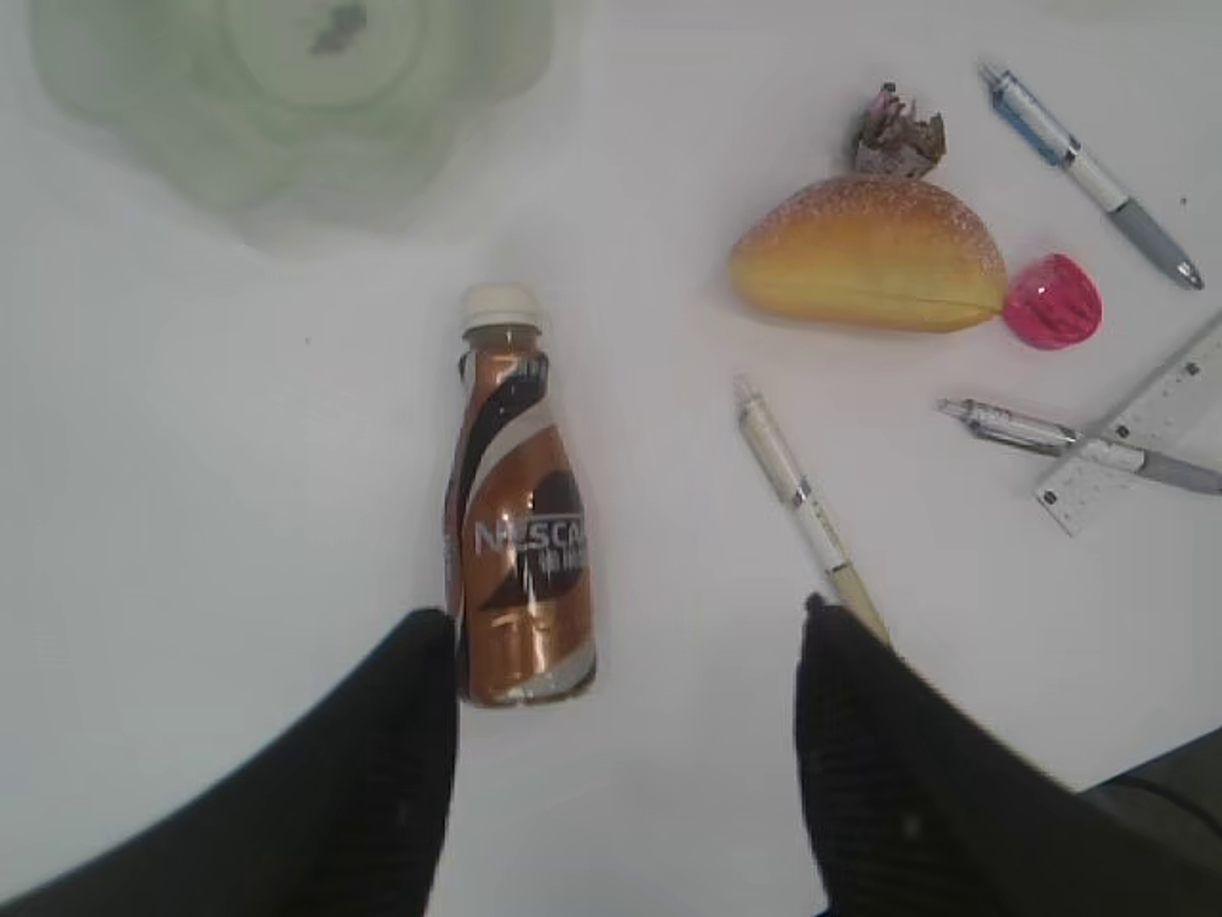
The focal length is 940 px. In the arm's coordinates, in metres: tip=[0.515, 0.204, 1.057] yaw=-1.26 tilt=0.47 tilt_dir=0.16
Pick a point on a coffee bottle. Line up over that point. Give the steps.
Coffee bottle: at (516, 520)
Going straight down, the gripper lands at: (568, 571)
Error right in the picture ≈ -0.020 m
Error up in the picture ≈ 0.018 m
Picture right, in the arm's axes = (cos(yaw), sin(yaw)) = (cos(-1.26), sin(-1.26)) = (0.306, -0.952)
Picture up, in the arm's axes = (-sin(yaw), cos(yaw)) = (0.952, 0.306)
Move = error right · picture right + error up · picture up = -0.020 · (0.306, -0.952) + 0.018 · (0.952, 0.306) = (0.011, 0.025) m
Target = tip + move = (0.515, 0.204) + (0.011, 0.025) = (0.526, 0.229) m
Distance to move = √(0.011² + 0.025²) = 0.027 m
Lined up already (within 0.02 m)? 0.027 ≥ 0.02, so no
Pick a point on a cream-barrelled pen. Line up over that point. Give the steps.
Cream-barrelled pen: at (757, 425)
Going straight down, the gripper lands at: (568, 571)
Error right in the picture ≈ 0.084 m
Error up in the picture ≈ 0.062 m
Picture right, in the arm's axes = (cos(yaw), sin(yaw)) = (cos(-1.26), sin(-1.26)) = (0.306, -0.952)
Picture up, in the arm's axes = (-sin(yaw), cos(yaw)) = (0.952, 0.306)
Move = error right · picture right + error up · picture up = 0.084 · (0.306, -0.952) + 0.062 · (0.952, 0.306) = (0.085, -0.061) m
Target = tip + move = (0.515, 0.204) + (0.085, -0.061) = (0.600, 0.143) m
Distance to move = √(0.085² + (-0.061)²) = 0.105 m
Lined up already (within 0.02 m)? 0.105 ≥ 0.02, so no
